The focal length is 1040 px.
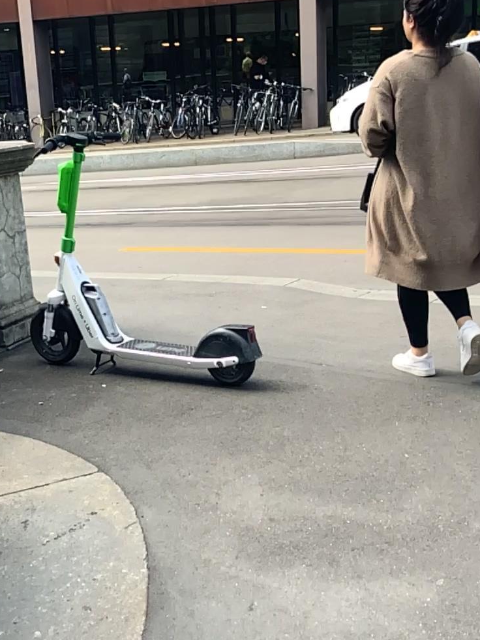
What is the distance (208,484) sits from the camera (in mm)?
3563

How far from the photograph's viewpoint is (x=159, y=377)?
15.5 ft

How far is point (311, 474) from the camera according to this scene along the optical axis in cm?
360

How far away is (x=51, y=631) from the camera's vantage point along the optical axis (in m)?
2.66

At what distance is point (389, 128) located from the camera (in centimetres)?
435

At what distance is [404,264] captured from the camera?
4.51 meters

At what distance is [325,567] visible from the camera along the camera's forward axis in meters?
2.96

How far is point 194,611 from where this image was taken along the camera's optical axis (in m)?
2.75

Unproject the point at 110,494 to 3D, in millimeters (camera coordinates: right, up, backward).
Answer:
(-437, -590, -3499)

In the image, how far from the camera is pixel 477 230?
4.44m
